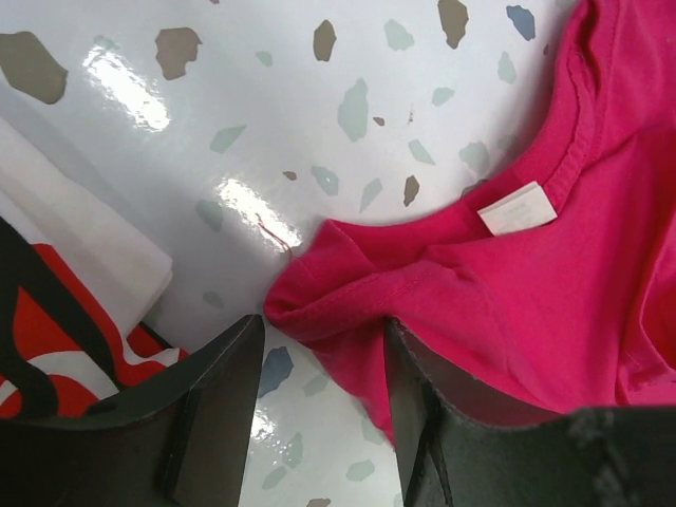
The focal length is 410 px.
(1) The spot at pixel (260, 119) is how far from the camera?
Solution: 5.6 in
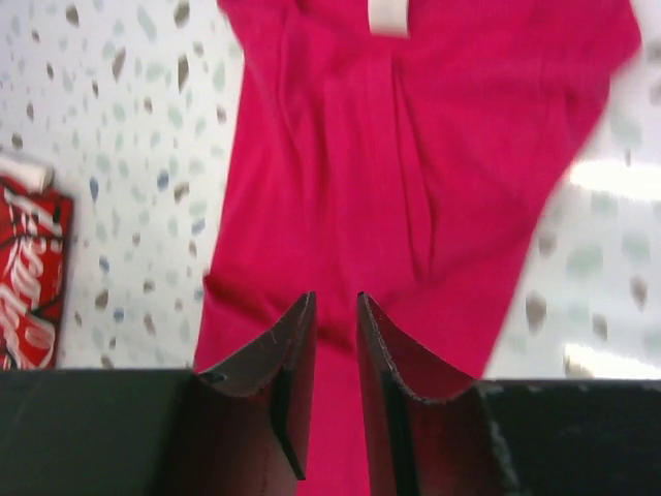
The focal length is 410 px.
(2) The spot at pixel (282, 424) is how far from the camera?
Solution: 2.9 in
